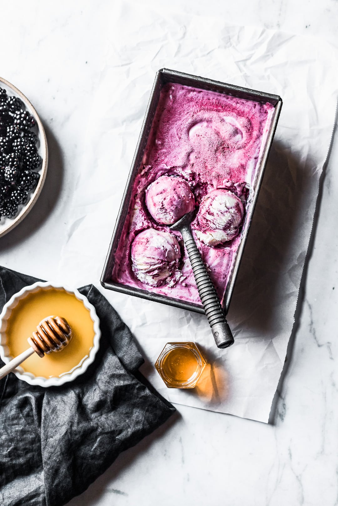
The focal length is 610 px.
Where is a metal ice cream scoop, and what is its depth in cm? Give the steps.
Location: (204, 286)
Endpoints: (181, 218), (227, 346)
Apparent size = sqrt((227 - 181)^2 + (346 - 218)^2) = 136 px
Actual size ≈ 13.3 cm
Depth = focal length * actual size / apparent size = 610 * 13.3 / 136 = 59.7 cm
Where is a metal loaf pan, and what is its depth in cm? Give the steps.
Location: (136, 163)
Endpoints: (149, 299), (218, 82)
Apparent size = sqrt((218 - 149)^2 + (299 - 82)^2) = 228 px
Actual size ≈ 23.2 cm
Depth = focal length * actual size / apparent size = 610 * 23.2 / 228 = 62.1 cm
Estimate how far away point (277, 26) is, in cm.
70.5
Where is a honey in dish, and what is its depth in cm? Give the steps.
Location: (33, 318)
Endpoints: (30, 293), (71, 370)
Apparent size = sqrt((71 - 30)^2 + (370 - 293)^2) = 87 px
Actual size ≈ 9.8 cm
Depth = focal length * actual size / apparent size = 610 * 9.8 / 87 = 68.7 cm
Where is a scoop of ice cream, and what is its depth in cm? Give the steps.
Location: (154, 256)
Endpoints: (151, 286), (157, 230)
Apparent size = sqrt((157 - 151)^2 + (286 - 230)^2) = 56 px
Actual size ≈ 5.8 cm
Depth = focal length * actual size / apparent size = 610 * 5.8 / 56 = 63.2 cm
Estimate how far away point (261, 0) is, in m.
0.71
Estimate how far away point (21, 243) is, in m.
0.72
